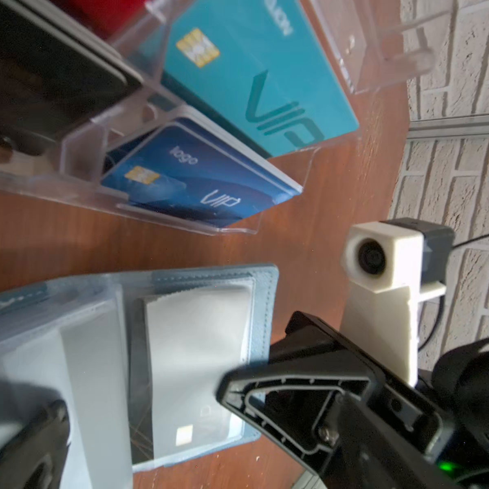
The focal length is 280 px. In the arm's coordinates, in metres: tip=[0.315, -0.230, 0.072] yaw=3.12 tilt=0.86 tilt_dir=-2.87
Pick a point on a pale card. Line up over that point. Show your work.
Pale card: pixel (192, 351)
Where the gripper would land: (141, 369)
Gap right in the picture ≈ 0.023 m
Gap up in the picture ≈ 0.000 m
Picture right, in the arm's axes = (cos(yaw), sin(yaw)) = (cos(3.12), sin(3.12)) = (-1.000, 0.022)
Picture up, in the arm's axes = (-sin(yaw), cos(yaw)) = (-0.022, -1.000)
Move = gap right × picture right + gap up × picture up = 0.023 × (-1.000, 0.022) + 0.000 × (-0.022, -1.000) = (-0.023, 0.001) m
New position = tip + move = (0.315, -0.230) + (-0.023, 0.001) = (0.292, -0.229) m
Distance to move = √((-0.023)² + 0.001²) = 0.023 m
Lined up before moving (within 0.02 m)? 0.023 ≥ 0.02, so no
